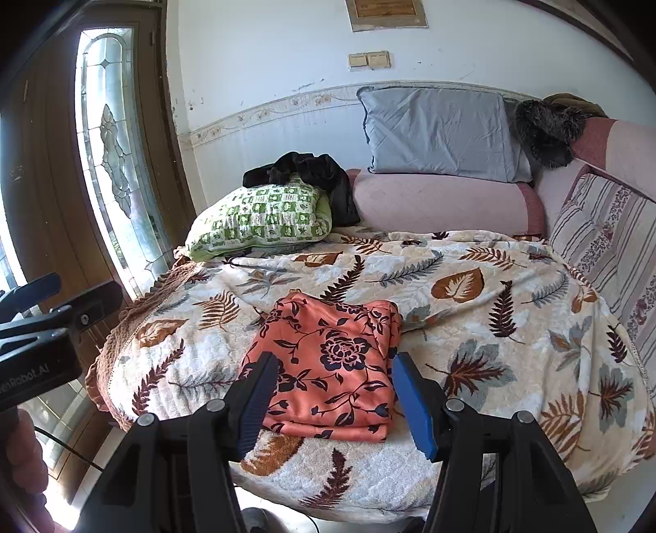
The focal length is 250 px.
Question: Where in the image can you see the green checked pillow?
Answer: column 262, row 219

Question: Please estimate how far point column 368, row 170 lies from point column 457, row 102. Reply in plain English.
Answer: approx 471 mm

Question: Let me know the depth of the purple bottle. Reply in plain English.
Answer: I can't answer that: there isn't a purple bottle in the photo.

Question: Give me the depth of the orange floral garment. Reply in plain English.
Answer: 348 mm, roughly.

Question: Looking at this photo, what's the depth of the grey pillow? Reply in plain English.
Answer: Approximately 717 mm.

Question: What is the distance between the camera and point column 233, row 283? Reply in plain English.
Answer: 679 mm or so.

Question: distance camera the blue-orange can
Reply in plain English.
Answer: I can't find the blue-orange can in this picture.

Question: distance camera the leaf-patterned blanket seen at column 492, row 320
Reply in plain English.
Answer: I'd say 440 mm.

